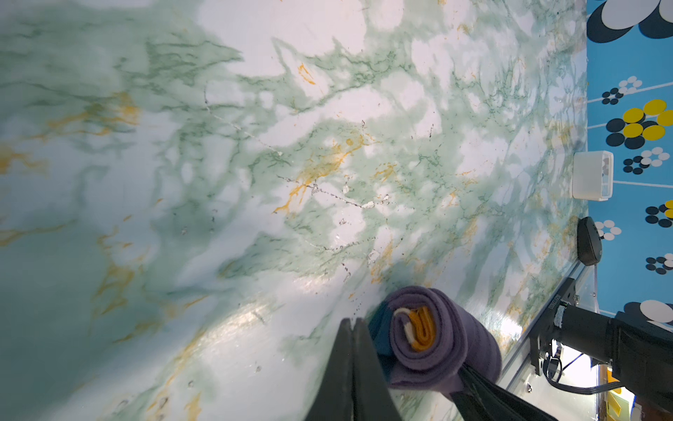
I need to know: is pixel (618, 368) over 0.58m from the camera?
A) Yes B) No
B

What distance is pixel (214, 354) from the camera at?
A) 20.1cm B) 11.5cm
B

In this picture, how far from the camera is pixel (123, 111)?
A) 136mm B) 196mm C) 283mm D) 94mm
D

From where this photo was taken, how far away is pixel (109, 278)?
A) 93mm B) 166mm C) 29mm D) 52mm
A

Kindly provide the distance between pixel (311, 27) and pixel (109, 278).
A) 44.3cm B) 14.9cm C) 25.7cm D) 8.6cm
B

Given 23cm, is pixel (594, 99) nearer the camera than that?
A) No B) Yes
A

